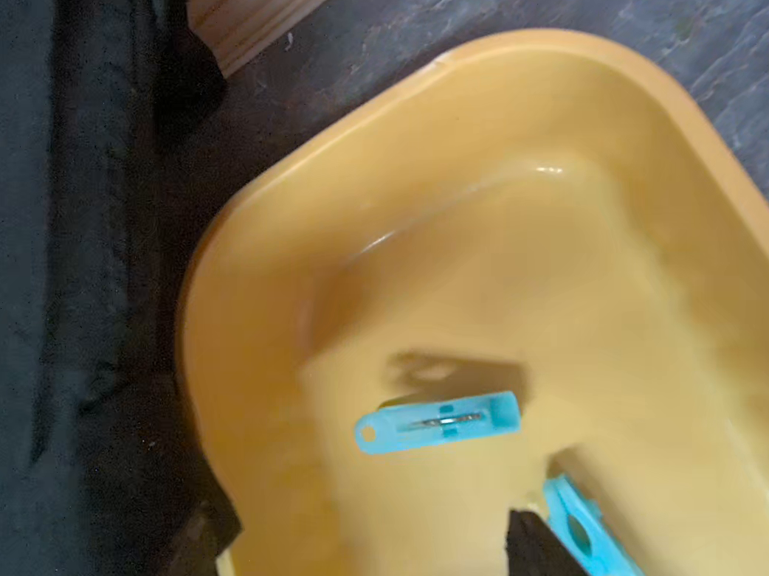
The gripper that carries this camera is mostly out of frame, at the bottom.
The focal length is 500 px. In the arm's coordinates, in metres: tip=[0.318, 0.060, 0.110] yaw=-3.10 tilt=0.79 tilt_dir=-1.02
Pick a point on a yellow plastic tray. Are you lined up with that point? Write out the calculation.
Yellow plastic tray: pixel (649, 80)
Where the gripper would land if it went straight down: (472, 462)
Offset right in the picture ≈ 0.060 m
Offset up in the picture ≈ 0.096 m
Picture right, in the arm's axes = (cos(yaw), sin(yaw)) = (cos(-3.10), sin(-3.10)) = (-0.999, -0.042)
Picture up, in the arm's axes = (-sin(yaw), cos(yaw)) = (0.042, -0.999)
Move = offset right × picture right + offset up × picture up = 0.060 × (-0.999, -0.042) + 0.096 × (0.042, -0.999) = (-0.056, -0.098) m
New position = tip + move = (0.318, 0.060) + (-0.056, -0.098) = (0.262, -0.038) m
Distance to move = √((-0.056)² + (-0.098)²) = 0.113 m
Lined up (within 0.02 m)? 0.113 ≥ 0.02, so no
